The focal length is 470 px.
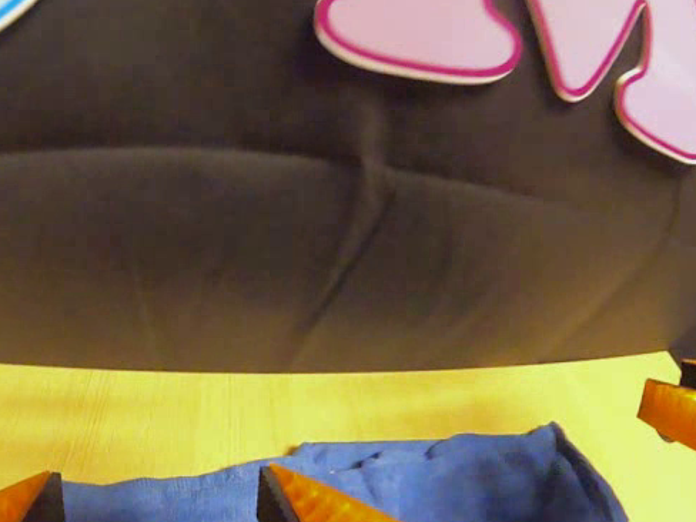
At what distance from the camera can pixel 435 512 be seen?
0.842ft

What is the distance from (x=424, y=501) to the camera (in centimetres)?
26.1

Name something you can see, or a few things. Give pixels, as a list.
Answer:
- light wooden table [99,418]

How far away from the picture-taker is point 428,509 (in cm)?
25.7

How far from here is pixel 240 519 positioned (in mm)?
215

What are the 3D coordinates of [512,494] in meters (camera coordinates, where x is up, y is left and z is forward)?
(-0.173, -0.138, 0.277)

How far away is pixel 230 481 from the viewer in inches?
9.33

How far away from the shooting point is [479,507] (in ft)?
0.872

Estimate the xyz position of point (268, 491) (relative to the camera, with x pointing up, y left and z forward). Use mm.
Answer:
(-80, 19, 124)

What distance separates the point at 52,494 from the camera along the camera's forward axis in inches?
4.07

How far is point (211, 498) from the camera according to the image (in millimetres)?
223
